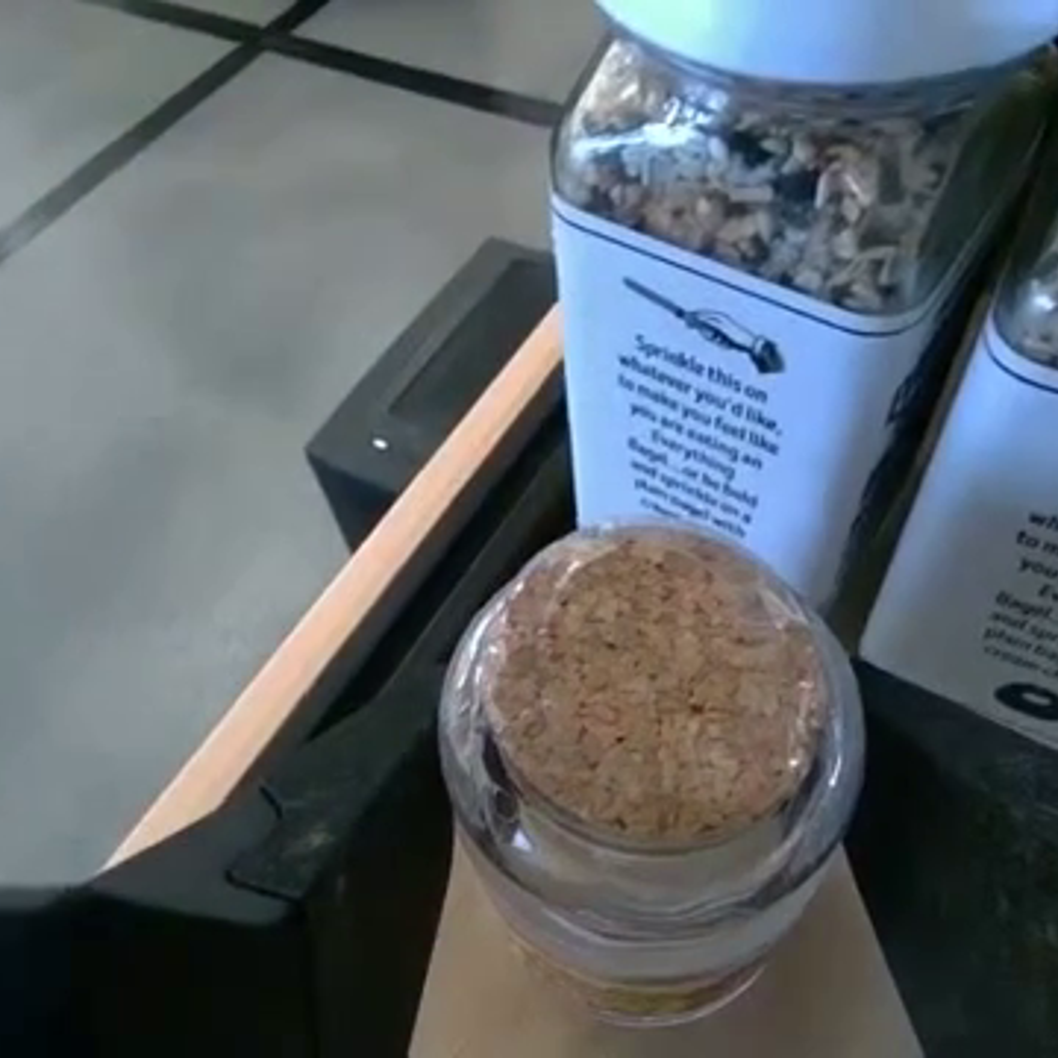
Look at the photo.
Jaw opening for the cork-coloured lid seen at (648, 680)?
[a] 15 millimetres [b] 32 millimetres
[b] 32 millimetres
